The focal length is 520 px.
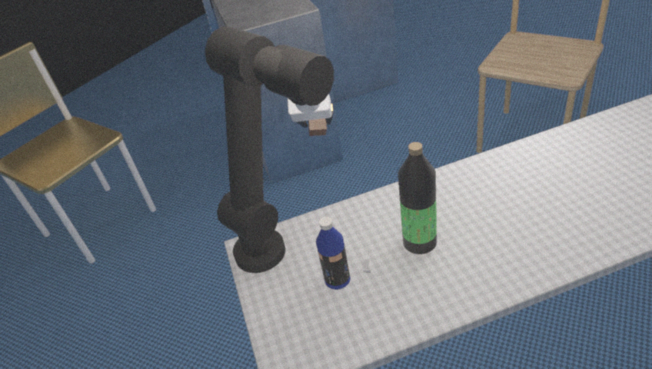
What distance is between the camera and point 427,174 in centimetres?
118.4

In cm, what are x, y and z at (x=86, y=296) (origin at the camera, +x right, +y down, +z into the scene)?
(-103.5, 48.3, 226.1)

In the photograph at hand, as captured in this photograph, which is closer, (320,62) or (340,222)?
(320,62)

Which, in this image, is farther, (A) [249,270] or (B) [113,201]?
(B) [113,201]

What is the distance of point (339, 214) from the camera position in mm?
1491

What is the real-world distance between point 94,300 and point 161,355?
0.477 meters

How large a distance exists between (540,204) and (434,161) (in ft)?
4.007

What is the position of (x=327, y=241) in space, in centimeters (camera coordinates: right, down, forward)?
(0.4, 12.9, 119.0)

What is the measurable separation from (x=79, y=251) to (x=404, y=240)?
1.795 m

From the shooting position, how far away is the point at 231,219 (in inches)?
50.60

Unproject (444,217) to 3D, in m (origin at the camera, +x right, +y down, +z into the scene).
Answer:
(0.321, 0.089, 1.421)

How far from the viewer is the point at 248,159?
3.954ft

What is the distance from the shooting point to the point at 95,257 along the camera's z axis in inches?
95.96

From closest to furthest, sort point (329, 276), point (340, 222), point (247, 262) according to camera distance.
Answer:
1. point (329, 276)
2. point (247, 262)
3. point (340, 222)

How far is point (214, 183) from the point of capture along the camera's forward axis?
2738mm

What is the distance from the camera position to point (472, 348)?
1809mm

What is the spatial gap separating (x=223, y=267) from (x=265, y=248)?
97.8 centimetres

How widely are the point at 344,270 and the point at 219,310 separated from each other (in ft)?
3.316

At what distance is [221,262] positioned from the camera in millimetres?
2296

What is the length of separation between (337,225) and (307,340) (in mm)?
366

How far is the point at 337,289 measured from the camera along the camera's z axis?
4.219 feet

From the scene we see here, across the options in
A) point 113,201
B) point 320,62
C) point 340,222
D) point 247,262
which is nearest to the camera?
point 320,62

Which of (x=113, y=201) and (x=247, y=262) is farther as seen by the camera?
(x=113, y=201)
